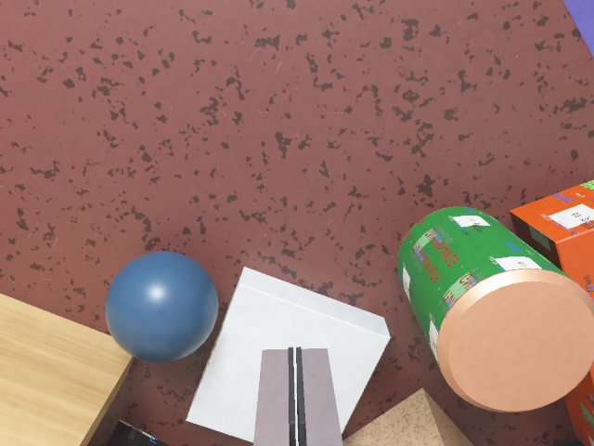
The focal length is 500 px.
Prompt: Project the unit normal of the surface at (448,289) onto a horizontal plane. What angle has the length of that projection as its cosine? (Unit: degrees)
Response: 0

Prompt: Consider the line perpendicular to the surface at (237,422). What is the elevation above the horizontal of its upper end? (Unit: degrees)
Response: 90

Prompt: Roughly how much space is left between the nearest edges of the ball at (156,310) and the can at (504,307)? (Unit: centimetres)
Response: 11.4

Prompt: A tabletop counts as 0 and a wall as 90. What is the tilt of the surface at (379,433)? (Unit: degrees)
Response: 90

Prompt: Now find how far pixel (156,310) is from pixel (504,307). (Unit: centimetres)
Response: 17.6

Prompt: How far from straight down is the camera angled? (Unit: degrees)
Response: 17

